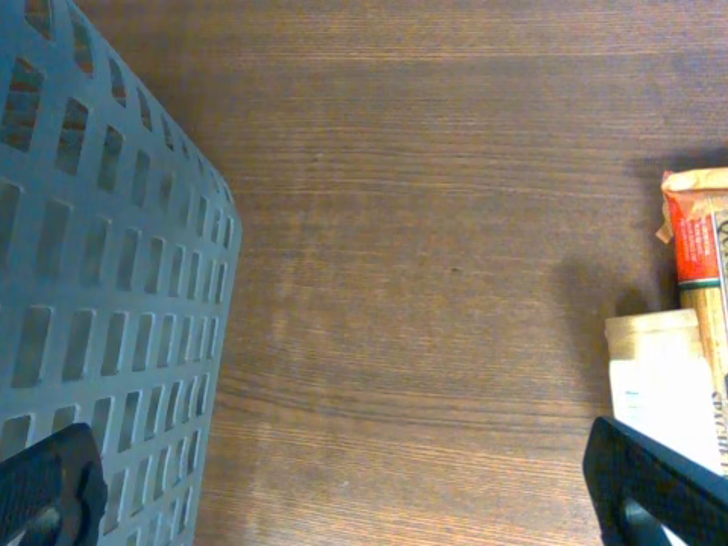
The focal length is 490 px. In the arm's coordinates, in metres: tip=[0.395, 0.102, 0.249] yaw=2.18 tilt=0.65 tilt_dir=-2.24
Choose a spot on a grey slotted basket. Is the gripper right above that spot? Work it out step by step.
Grey slotted basket: pixel (56, 293)
Going straight down, the gripper lands at: (423, 380)
Offset right in the image ≈ -0.113 m
Offset up in the image ≈ 0.037 m
Image right, in the arm's axes = (cos(yaw), sin(yaw)) = (cos(2.18), sin(2.18)) = (-0.572, 0.820)
Image up, in the arm's axes = (-sin(yaw), cos(yaw)) = (-0.820, -0.572)
Move = offset right · image right + offset up · image up = -0.113 · (-0.572, 0.820) + 0.037 · (-0.820, -0.572) = (0.034, -0.114) m
New position = tip + move = (0.395, 0.102) + (0.034, -0.114) = (0.429, -0.012) m
Length of the move = √(0.034² + (-0.114)²) = 0.119 m
Lined up (within 0.02 m)? 0.119 ≥ 0.02, so no
